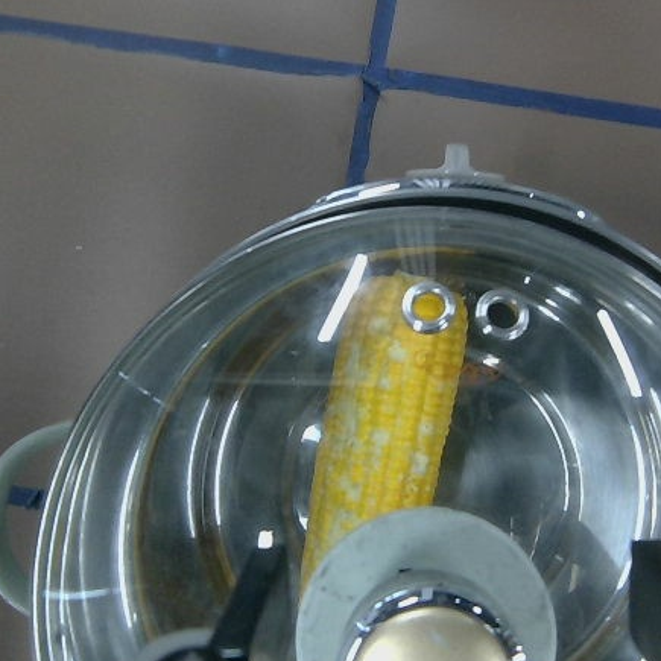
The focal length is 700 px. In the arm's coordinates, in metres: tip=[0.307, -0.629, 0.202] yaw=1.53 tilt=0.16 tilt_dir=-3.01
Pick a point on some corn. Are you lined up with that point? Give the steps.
Corn: pixel (395, 374)
Spot straight below the gripper: (454, 551)
Offset right in the picture ≈ -0.018 m
Offset up in the picture ≈ 0.042 m
Picture right, in the arm's axes = (cos(yaw), sin(yaw)) = (cos(1.53), sin(1.53)) = (0.041, 0.999)
Picture up, in the arm's axes = (-sin(yaw), cos(yaw)) = (-0.999, 0.041)
Move = offset right × picture right + offset up × picture up = -0.018 × (0.041, 0.999) + 0.042 × (-0.999, 0.041) = (-0.043, -0.016) m
Goal = tip + move = (0.307, -0.629) + (-0.043, -0.016) = (0.264, -0.645) m
Distance to move = √((-0.043)² + (-0.016)²) = 0.046 m
Lined up (within 0.02 m)? 0.046 ≥ 0.02, so no
